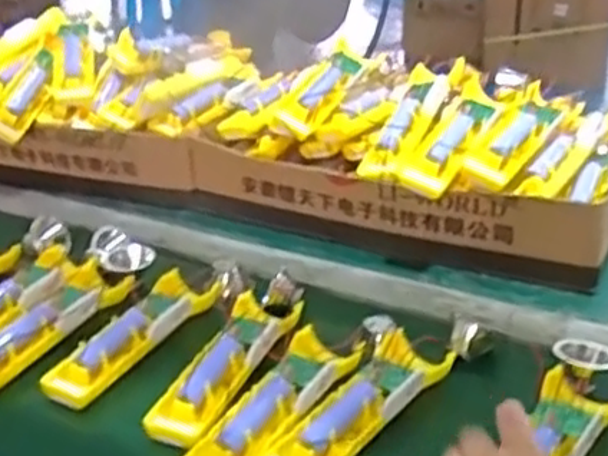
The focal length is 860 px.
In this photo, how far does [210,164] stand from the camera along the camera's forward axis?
854mm

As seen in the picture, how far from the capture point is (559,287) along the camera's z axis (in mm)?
739

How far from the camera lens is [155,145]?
0.868m

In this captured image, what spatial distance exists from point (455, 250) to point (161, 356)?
29.1cm

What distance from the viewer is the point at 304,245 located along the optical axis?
833 mm

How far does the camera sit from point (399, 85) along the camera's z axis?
0.842 meters

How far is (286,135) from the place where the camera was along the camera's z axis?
834 millimetres

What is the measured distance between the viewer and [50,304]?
2.275 feet

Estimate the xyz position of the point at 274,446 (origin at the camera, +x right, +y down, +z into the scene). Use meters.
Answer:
(-0.019, 0.140, 0.550)

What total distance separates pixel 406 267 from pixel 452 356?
171mm

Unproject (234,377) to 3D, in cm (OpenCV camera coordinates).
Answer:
(-5.0, 10.7, 61.2)

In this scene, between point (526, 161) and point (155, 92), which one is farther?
point (155, 92)

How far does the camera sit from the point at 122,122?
2.842 feet

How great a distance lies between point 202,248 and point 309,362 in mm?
236

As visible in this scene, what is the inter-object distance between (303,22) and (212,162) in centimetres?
48.8

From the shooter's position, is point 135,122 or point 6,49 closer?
point 135,122

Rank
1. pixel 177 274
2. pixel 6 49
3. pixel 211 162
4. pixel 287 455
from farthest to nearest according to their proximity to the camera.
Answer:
pixel 6 49, pixel 211 162, pixel 177 274, pixel 287 455

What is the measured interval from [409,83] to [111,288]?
0.348 meters

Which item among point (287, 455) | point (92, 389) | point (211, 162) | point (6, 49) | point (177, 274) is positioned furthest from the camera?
point (6, 49)

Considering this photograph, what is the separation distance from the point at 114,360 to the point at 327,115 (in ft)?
1.041

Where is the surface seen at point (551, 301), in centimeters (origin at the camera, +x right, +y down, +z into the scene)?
(20.8, 6.2, 72.2)

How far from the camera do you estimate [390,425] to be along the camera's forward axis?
0.587 metres
